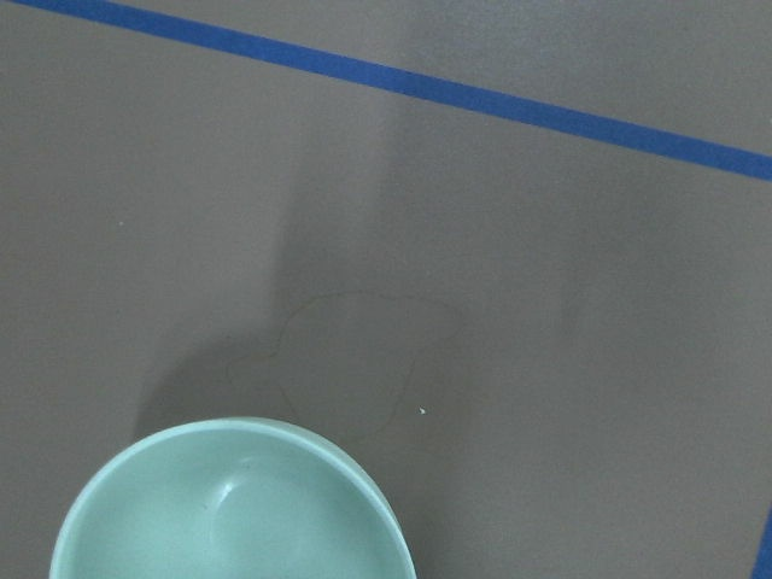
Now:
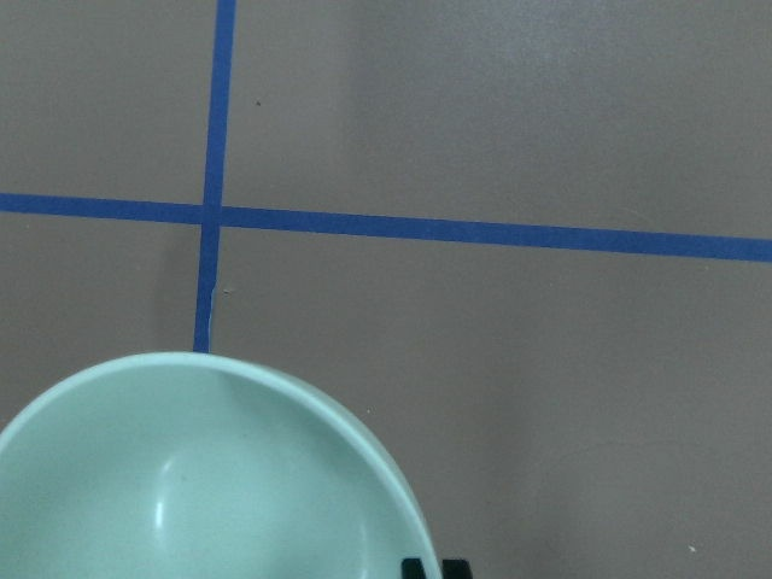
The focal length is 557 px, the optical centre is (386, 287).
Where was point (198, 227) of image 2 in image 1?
out of view
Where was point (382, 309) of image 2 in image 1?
[152, 116]
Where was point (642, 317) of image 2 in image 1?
[415, 166]
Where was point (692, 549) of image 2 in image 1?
[423, 411]
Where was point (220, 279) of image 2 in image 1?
out of view
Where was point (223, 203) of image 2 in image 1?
out of view
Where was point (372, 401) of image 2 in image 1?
[124, 214]
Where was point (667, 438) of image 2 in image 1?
[419, 296]
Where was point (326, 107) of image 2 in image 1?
out of view
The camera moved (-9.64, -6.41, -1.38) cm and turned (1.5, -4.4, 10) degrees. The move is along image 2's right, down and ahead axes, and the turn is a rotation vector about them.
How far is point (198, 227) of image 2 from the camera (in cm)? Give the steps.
Same point in image 1: out of view, so can't triangulate
Depth by eye ≈ 28.9 cm
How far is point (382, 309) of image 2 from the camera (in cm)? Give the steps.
Same point in image 1: (152, 116)
Lens distortion: small
Without the rotation = (152, 116) rotated by (-1.5, 4.4, -10) degrees = (178, 175)
Shift in x = 178 - 382 = -204 px
Pixels from centre = 178 - 386 = -208 px
Depth = (focal length · move right - pixels from centre · move ahead) / shift = (557 · (-9.64) - (-208) · (-1.38)) / (-204) = (-5369.48 - 287.04) / (-204) = -5656.52 / (-204) = 27.7 cm
